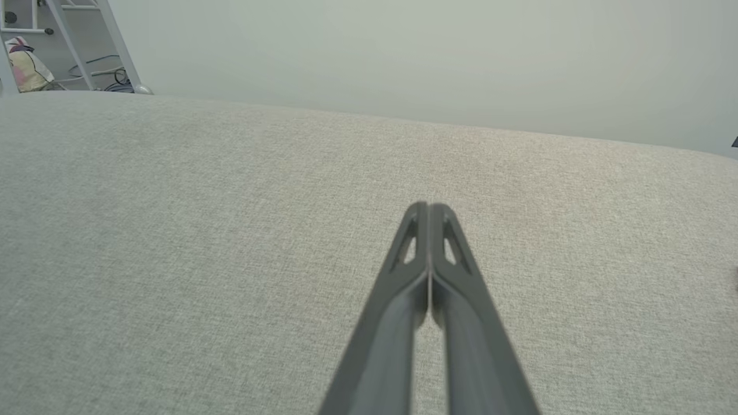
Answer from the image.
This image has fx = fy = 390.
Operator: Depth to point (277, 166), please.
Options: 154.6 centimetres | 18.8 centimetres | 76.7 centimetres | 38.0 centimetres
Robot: 38.0 centimetres
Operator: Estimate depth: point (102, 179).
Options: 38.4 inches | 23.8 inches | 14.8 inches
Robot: 14.8 inches
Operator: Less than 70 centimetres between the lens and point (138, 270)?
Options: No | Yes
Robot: Yes
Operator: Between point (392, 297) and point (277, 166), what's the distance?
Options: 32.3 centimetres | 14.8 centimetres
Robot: 32.3 centimetres
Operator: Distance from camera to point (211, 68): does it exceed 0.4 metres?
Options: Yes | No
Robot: Yes
